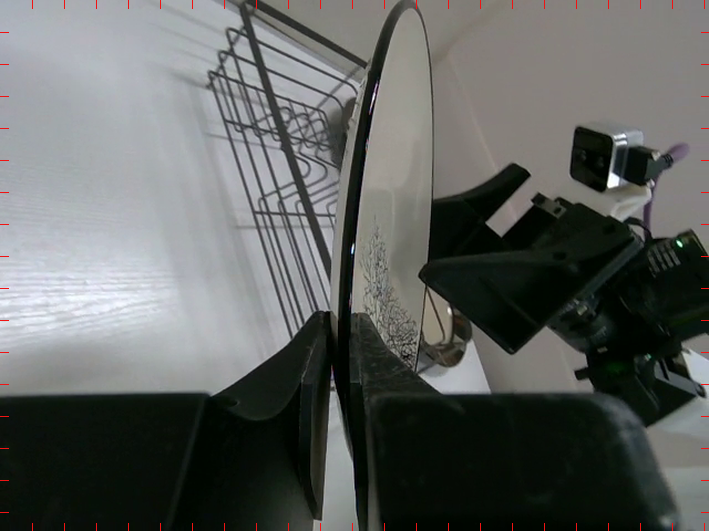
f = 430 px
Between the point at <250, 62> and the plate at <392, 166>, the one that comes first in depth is the plate at <392, 166>.
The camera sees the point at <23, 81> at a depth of 0.325 m.
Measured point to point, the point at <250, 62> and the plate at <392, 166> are 0.458 m apart.
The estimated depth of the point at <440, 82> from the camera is 0.915 m.
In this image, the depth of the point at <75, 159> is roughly 0.336 m.
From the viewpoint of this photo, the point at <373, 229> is 0.170 m away.
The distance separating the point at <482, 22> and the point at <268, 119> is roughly 0.546 m.
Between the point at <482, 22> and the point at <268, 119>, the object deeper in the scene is the point at <482, 22>.
